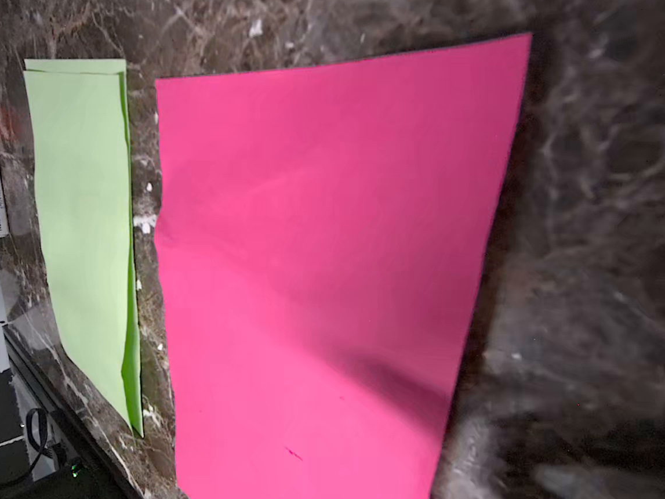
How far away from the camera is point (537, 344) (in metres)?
0.09

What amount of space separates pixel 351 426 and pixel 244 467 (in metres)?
0.07

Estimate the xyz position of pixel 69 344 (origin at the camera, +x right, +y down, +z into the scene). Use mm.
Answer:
(-223, 75, 303)

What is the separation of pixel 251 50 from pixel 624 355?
127 mm

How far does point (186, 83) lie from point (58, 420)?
367 mm

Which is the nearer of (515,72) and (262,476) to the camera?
(515,72)

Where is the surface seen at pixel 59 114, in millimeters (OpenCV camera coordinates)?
(-172, -78, 238)

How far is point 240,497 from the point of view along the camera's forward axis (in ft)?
0.57

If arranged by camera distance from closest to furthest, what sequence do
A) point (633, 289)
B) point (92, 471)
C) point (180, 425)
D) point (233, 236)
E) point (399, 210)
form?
point (633, 289) → point (399, 210) → point (233, 236) → point (180, 425) → point (92, 471)

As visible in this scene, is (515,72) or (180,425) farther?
(180,425)

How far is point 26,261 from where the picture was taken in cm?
35.4

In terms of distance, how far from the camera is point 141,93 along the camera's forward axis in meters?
0.18

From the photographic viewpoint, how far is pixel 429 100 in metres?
0.10

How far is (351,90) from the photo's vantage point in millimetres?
111

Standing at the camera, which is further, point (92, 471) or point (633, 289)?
point (92, 471)

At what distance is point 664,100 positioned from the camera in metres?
0.07

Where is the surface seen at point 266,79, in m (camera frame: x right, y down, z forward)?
(-0.022, -0.050, 0.129)

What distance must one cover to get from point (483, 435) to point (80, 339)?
29.8 centimetres

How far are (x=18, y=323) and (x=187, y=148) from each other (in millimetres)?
420

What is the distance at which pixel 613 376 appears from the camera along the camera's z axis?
3.28 inches

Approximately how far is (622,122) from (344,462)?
4.51 inches

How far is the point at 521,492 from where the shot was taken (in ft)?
0.32

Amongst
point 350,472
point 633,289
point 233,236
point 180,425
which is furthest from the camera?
point 180,425
